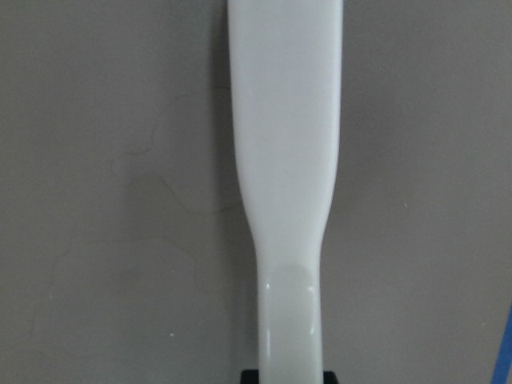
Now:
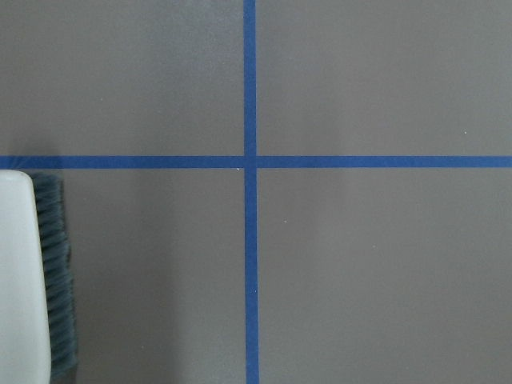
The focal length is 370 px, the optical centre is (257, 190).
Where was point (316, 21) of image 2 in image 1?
out of view
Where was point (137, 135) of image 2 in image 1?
out of view
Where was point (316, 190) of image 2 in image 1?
out of view
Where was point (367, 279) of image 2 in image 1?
out of view
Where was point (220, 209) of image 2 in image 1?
out of view
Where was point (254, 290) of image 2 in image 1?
out of view
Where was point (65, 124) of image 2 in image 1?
out of view
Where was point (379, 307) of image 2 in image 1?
out of view
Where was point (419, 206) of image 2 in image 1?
out of view
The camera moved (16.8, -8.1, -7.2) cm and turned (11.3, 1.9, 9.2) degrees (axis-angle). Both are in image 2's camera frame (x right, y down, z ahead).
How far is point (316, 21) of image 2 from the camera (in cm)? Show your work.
Match in image 1: out of view, so can't triangulate
Depth ≈ 30.6 cm
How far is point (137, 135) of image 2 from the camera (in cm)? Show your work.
Match in image 1: out of view, so can't triangulate
Depth ≈ 28.8 cm
